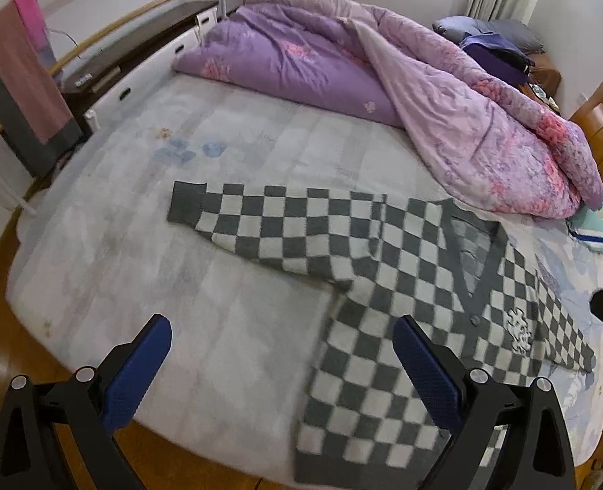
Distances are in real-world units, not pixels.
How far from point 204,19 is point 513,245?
2.438 m

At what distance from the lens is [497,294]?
54.5 centimetres

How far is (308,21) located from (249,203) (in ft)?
2.793

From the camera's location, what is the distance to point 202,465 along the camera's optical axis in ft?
1.130

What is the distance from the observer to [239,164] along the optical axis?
62.6 centimetres

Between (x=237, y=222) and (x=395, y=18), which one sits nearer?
(x=237, y=222)

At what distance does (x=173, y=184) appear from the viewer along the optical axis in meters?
0.578

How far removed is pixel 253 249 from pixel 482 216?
63.1 centimetres

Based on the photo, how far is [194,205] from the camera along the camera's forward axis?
552 millimetres

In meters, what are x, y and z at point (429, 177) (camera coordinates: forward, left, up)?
(0.683, -0.359, 0.184)

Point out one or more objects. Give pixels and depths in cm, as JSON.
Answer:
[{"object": "pale floral bedsheet", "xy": [139, 265], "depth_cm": 48.8}]

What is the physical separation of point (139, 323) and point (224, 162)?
41.5 centimetres

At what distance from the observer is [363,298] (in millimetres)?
501

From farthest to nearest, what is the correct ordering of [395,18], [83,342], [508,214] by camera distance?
1. [395,18]
2. [508,214]
3. [83,342]

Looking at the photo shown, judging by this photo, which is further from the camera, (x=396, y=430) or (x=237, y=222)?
(x=237, y=222)

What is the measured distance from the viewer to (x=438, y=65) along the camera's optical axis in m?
0.828

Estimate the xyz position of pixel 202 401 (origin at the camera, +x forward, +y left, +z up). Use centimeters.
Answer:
(39.9, 16.8, -27.6)

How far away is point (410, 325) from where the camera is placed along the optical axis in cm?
10.6
